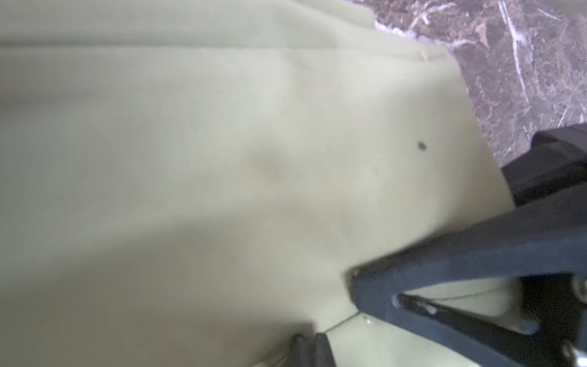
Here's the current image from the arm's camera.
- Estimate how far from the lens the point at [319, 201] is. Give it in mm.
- 96 mm
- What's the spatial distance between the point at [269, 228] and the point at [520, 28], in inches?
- 9.3 in
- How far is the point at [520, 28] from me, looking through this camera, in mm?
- 192 mm
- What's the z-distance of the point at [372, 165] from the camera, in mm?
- 103 mm
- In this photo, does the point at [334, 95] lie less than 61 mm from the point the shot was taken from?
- no
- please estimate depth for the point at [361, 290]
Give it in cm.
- 9.7 cm
